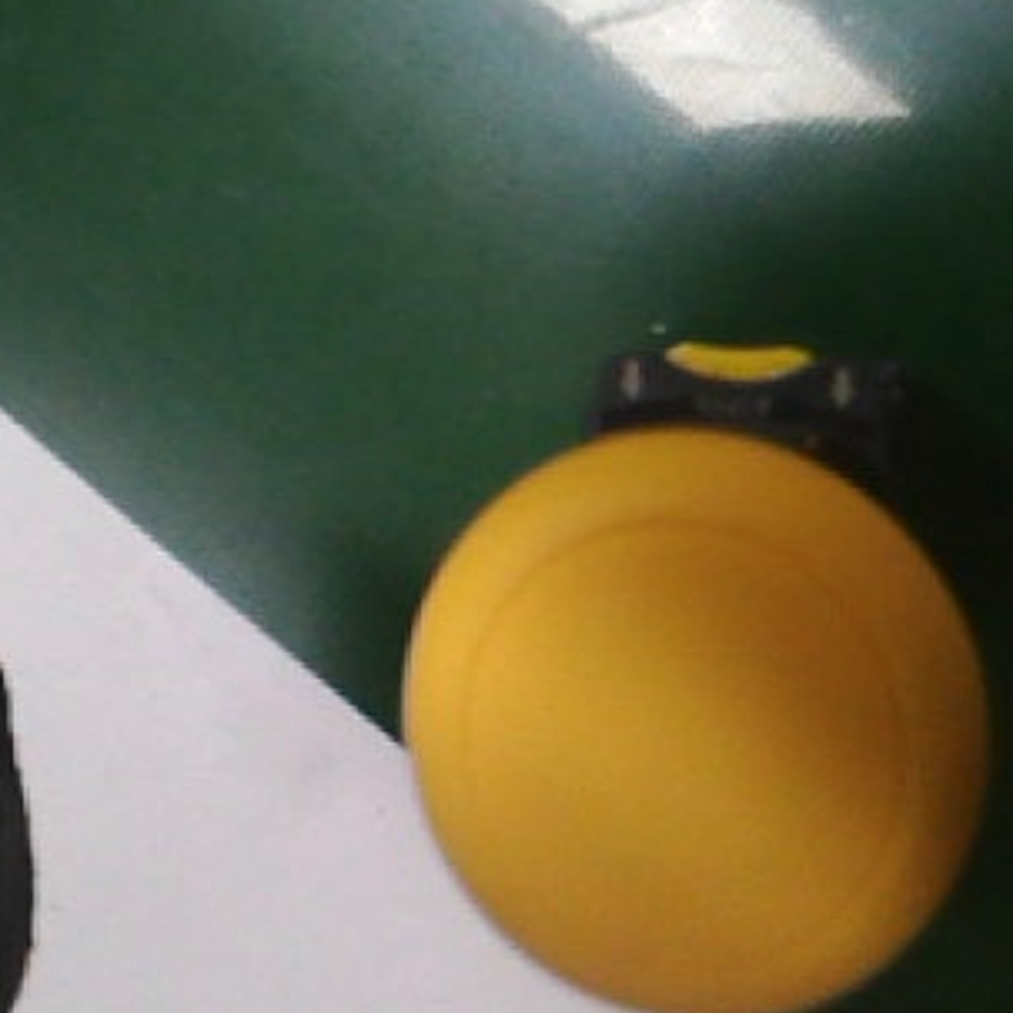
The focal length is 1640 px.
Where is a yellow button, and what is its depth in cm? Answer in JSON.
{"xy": [697, 717], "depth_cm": 10.6}
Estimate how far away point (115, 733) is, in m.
0.274
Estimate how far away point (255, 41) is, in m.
0.187
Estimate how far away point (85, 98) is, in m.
0.192
